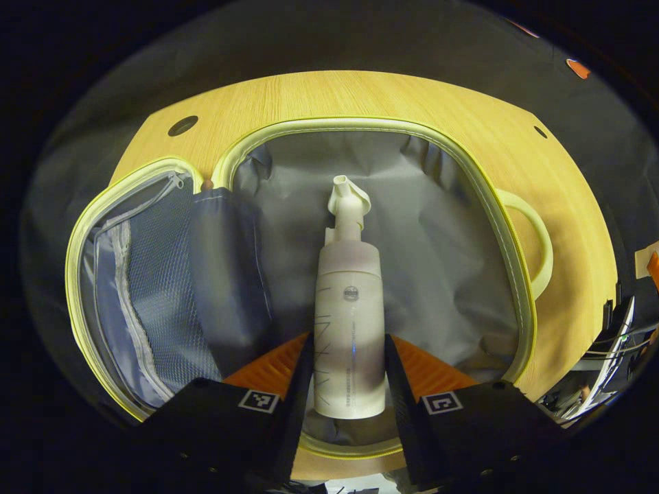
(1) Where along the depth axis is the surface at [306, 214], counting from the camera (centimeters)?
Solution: That's 20.3 centimeters.
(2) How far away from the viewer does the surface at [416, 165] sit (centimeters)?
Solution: 20.7 centimeters from the camera.
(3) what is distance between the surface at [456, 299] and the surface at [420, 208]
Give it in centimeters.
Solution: They're about 11.2 centimeters apart.
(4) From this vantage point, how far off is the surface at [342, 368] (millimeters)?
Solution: Maybe 112 millimeters.
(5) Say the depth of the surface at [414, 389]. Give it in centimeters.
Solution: Depth: 7.3 centimeters.
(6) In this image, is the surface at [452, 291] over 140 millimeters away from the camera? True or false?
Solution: true
